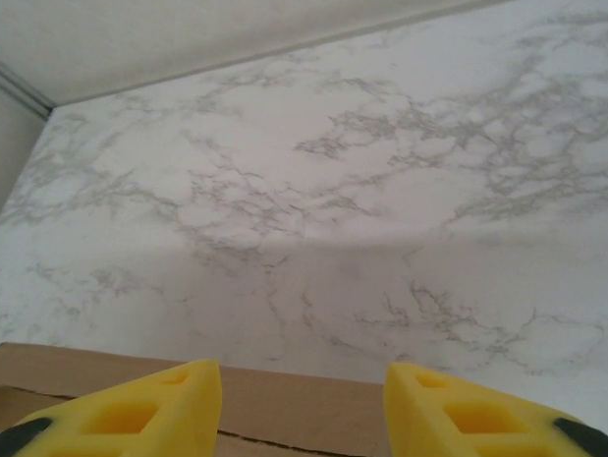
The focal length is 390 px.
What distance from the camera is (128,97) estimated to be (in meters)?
0.654

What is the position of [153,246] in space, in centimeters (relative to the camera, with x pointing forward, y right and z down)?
(47.7, -18.6, 2.2)

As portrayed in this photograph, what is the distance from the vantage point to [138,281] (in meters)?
0.461

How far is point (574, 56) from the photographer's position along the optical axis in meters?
0.370

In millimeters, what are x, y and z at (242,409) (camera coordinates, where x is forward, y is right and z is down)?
(156, -25, 74)

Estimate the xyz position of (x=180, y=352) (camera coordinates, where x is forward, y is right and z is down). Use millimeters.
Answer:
(395, -128, 128)

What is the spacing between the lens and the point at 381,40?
47.8 centimetres

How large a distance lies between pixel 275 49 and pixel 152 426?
0.575 meters

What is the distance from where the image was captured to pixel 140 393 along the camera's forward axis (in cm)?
7.2

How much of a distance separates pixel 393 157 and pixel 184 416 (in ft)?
1.197

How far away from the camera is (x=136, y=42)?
60.5 centimetres

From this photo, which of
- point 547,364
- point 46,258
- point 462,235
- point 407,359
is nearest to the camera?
point 547,364

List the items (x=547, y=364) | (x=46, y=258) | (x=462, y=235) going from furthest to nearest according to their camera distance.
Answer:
(x=46, y=258)
(x=462, y=235)
(x=547, y=364)

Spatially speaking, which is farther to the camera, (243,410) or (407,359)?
(407,359)

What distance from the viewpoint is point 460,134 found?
0.381 m

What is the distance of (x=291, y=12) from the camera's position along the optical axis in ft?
1.698

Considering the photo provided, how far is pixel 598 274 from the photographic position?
286mm

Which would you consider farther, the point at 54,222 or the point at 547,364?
the point at 54,222

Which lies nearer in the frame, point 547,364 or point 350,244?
point 547,364

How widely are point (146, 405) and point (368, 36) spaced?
51.5 cm

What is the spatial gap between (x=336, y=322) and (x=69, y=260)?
40.0 centimetres

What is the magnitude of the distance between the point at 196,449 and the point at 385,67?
463 mm

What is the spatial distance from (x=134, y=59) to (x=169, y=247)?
0.371m
